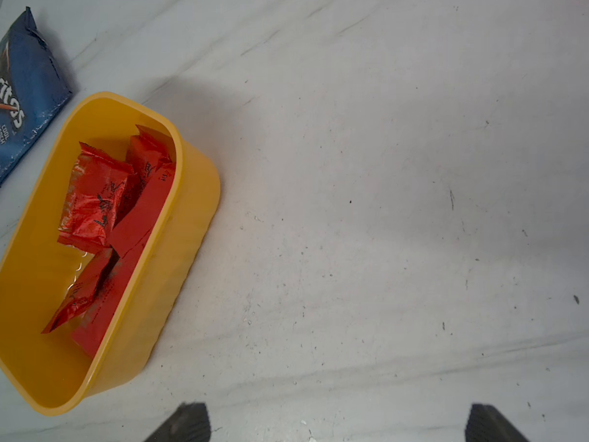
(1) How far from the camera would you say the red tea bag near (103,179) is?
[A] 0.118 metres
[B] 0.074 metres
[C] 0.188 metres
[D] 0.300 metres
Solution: [D] 0.300 metres
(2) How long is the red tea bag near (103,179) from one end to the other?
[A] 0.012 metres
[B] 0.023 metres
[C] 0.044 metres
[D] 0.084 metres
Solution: [D] 0.084 metres
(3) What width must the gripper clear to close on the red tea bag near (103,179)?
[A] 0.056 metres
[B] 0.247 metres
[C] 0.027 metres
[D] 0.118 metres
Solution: [A] 0.056 metres
